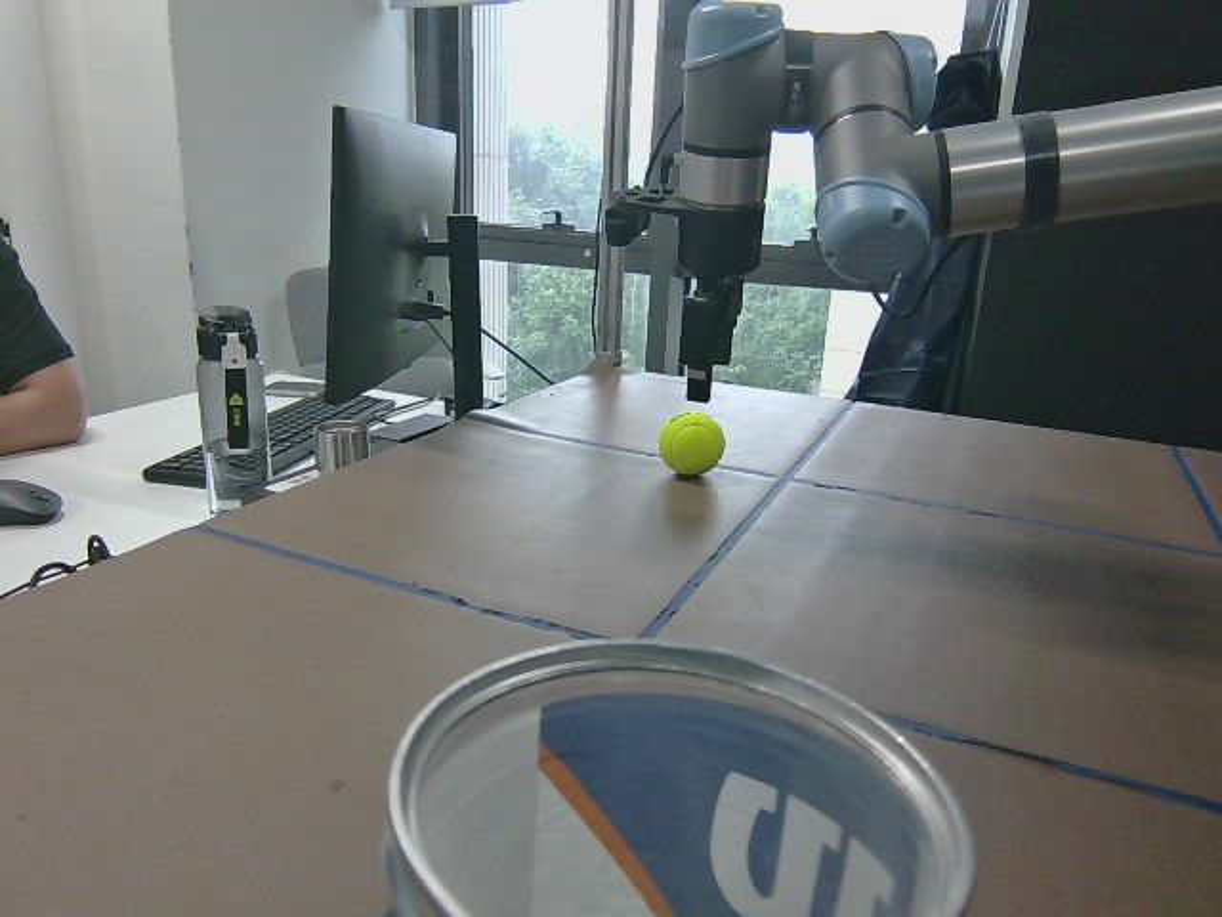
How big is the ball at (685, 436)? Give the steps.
True span ≈ 6.4 cm
Endpoints: (669, 420), (714, 465)
Span in pixels = √((714 − 669)² + (465 − 420)²) = 64 px
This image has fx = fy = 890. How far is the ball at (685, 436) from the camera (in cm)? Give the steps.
Depth = focal length × true span / span in pixels = 890 × 6.4 / 64 = 89.0 cm
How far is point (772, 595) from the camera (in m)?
0.663
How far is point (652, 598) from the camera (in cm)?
64.8
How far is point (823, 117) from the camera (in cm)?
66.5
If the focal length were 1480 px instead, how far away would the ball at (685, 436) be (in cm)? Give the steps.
Depth = focal length × true span / span in pixels = 1480 × 6.4 / 64 = 148.0 cm
